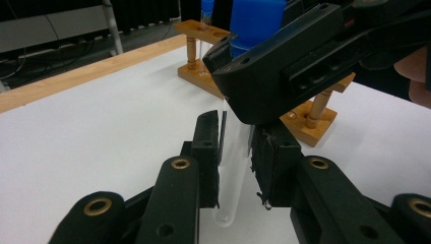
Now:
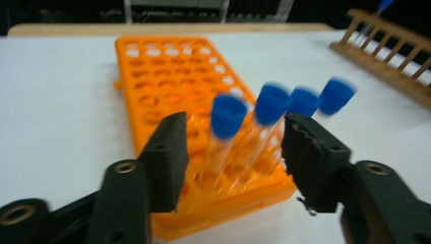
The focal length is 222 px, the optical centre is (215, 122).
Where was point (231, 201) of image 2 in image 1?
out of view
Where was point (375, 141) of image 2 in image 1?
out of view
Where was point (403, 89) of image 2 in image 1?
hidden
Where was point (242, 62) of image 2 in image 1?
out of view
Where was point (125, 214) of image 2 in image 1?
on the gripper
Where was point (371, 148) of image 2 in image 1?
out of view
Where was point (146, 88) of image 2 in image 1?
out of view
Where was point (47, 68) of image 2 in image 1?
out of view
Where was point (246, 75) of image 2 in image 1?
out of view
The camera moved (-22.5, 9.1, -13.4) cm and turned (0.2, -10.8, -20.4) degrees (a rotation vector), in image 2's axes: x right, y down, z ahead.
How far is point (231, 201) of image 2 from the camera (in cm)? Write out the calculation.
Same point in image 1: out of view, so can't triangulate
Depth ≈ 14.5 cm
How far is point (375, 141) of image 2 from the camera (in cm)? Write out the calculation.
Same point in image 1: out of view, so can't triangulate
Depth ≈ 29.1 cm
